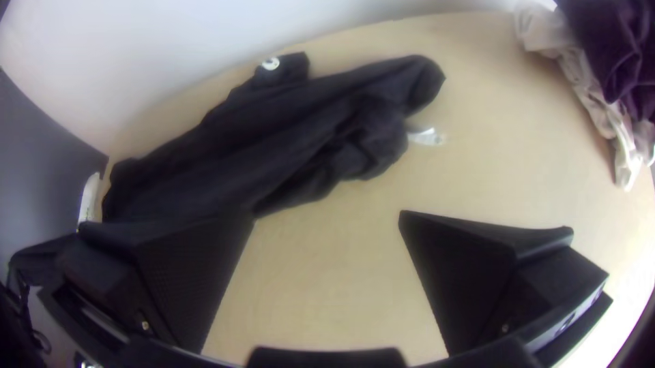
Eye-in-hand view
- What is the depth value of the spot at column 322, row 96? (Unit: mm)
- The depth is 204 mm.
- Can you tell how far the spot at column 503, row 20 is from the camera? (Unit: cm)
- Roughly 23.4 cm.
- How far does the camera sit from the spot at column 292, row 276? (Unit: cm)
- 19.3 cm from the camera.
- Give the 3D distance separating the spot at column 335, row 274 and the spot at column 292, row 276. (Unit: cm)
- The distance is about 4.1 cm.
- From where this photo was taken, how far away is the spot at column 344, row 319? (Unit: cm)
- Its depth is about 16.1 cm.
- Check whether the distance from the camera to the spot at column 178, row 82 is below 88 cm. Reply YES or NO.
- YES
